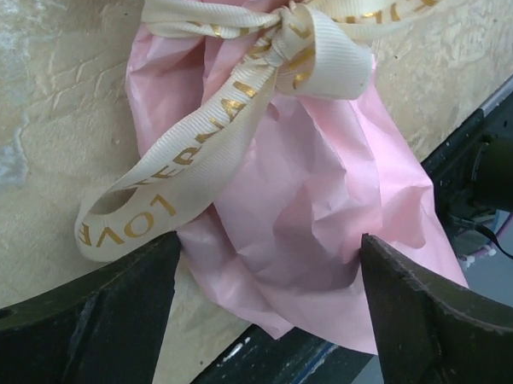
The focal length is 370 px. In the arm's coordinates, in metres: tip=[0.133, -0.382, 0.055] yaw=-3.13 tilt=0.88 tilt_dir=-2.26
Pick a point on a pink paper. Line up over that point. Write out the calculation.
Pink paper: at (332, 183)
Spot straight below the gripper: (269, 242)
Gap right in the picture ≈ 0.007 m
Gap up in the picture ≈ 0.028 m
Picture right, in the arm's axes = (cos(yaw), sin(yaw)) = (cos(-3.13), sin(-3.13)) = (-1.000, -0.012)
Picture up, in the arm's axes = (-sin(yaw), cos(yaw)) = (0.012, -1.000)
Move = gap right × picture right + gap up × picture up = 0.007 × (-1.000, -0.012) + 0.028 × (0.012, -1.000) = (-0.007, -0.028) m
Target = tip + move = (0.133, -0.382) + (-0.007, -0.028) = (0.126, -0.410) m
Length of the move = √((-0.007)² + (-0.028)²) = 0.029 m
Lined up already (within 0.02 m)? 0.029 ≥ 0.02, so no
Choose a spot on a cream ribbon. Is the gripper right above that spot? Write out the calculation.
Cream ribbon: at (306, 60)
Spot straight below the gripper: (269, 242)
Gap right in the picture ≈ -0.014 m (measured parallel to the ground, though from here the point appears right of the landing spot)
Gap up in the picture ≈ 0.066 m
Picture right, in the arm's axes = (cos(yaw), sin(yaw)) = (cos(-3.13), sin(-3.13)) = (-1.000, -0.012)
Picture up, in the arm's axes = (-sin(yaw), cos(yaw)) = (0.012, -1.000)
Move = gap right × picture right + gap up × picture up = -0.014 × (-1.000, -0.012) + 0.066 × (0.012, -1.000) = (0.015, -0.066) m
Target = tip + move = (0.133, -0.382) + (0.015, -0.066) = (0.148, -0.448) m
Length of the move = √(0.015² + (-0.066)²) = 0.068 m
Lined up (within 0.02 m)? 0.068 ≥ 0.02, so no
